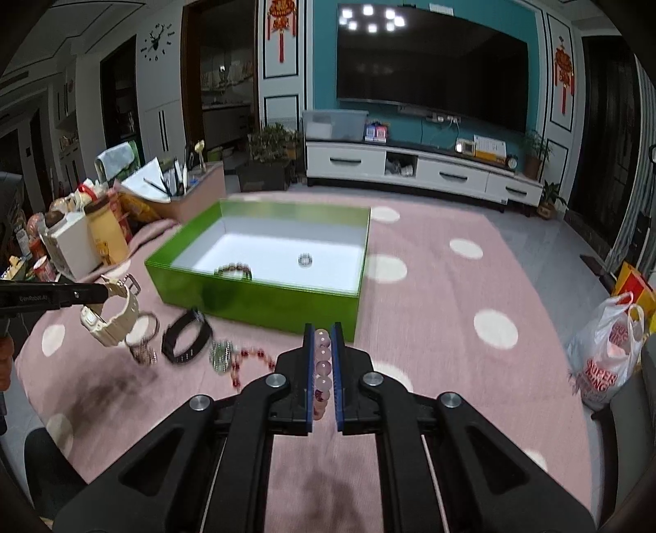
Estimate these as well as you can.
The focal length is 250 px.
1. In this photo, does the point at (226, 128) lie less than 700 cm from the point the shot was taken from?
yep
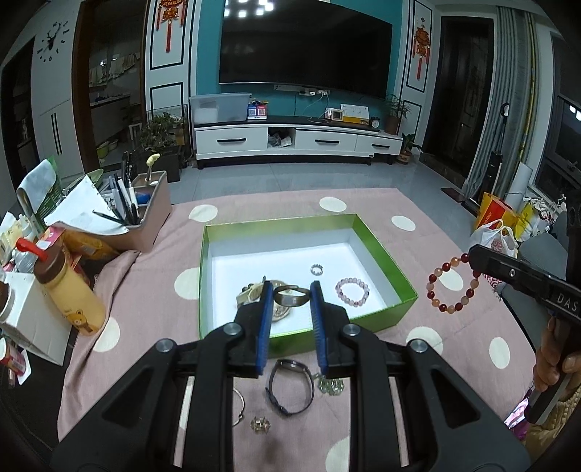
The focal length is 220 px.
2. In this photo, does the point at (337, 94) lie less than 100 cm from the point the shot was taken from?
nope
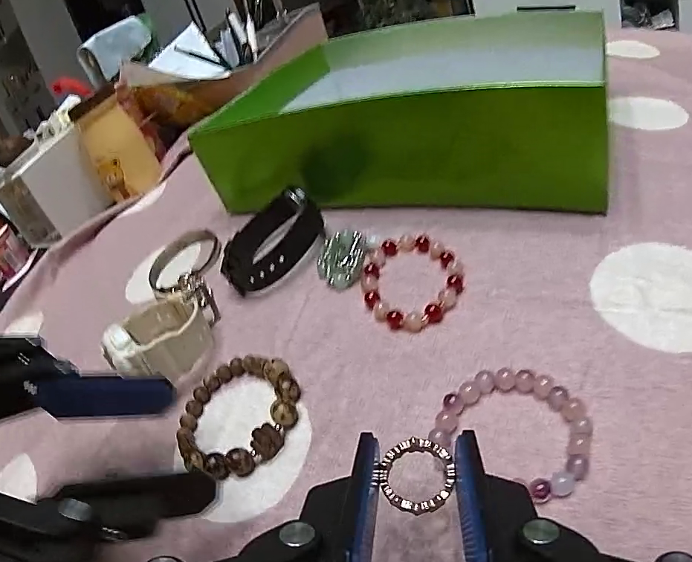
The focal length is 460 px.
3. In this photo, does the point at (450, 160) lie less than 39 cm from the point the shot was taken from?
yep
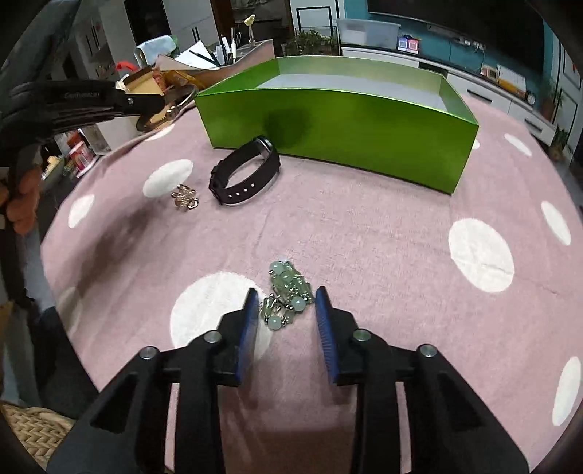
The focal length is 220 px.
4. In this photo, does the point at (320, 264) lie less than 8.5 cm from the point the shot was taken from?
nope
